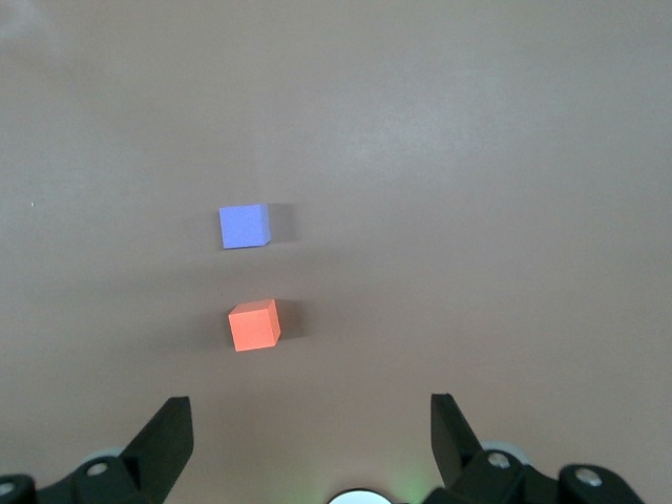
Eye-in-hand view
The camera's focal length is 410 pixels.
- i need the depth for the purple block near column 243, row 224
Answer in millimetres. Format: JSON
- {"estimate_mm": 592}
- What's the z-distance of the surface at column 539, row 62 from the camera? Answer in millimetres. Format: JSON
- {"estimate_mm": 606}
- I'd like the distance from the camera to the surface at column 30, row 306. Answer in millimetres. Format: JSON
- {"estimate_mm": 686}
- What's the z-distance of the orange block near column 254, row 323 from the camera? Answer in millimetres. Format: JSON
- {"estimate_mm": 617}
